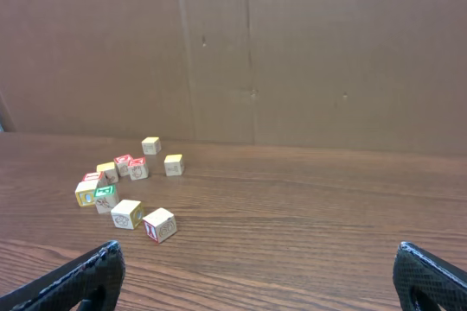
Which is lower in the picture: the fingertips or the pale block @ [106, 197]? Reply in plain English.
The fingertips are lower in the picture.
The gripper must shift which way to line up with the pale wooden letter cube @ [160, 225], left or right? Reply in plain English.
The lateral correction needed for the pale wooden letter cube @ [160, 225] is to the left.
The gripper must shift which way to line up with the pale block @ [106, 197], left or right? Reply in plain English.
The lateral correction needed for the pale block @ [106, 197] is to the left.
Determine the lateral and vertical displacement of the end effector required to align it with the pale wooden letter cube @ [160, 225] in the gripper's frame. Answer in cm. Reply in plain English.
The sideways and vertical offset from the gripper's axis to the pale wooden letter cube @ [160, 225] is 12.6 cm to the left and 16.3 cm down.
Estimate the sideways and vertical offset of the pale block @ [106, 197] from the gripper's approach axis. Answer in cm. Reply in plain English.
Aligning the claw with the pale block @ [106, 197] in the tool frame takes 23.2 cm to the left and 16.7 cm down.
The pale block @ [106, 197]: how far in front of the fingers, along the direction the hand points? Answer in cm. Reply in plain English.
For the fingertips to be even with the pale block @ [106, 197], the arm must advance 28.8 cm.
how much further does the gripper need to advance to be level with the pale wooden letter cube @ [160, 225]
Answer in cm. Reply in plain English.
The approach-axis offset between the TCP and the pale wooden letter cube @ [160, 225] is 21.9 cm.
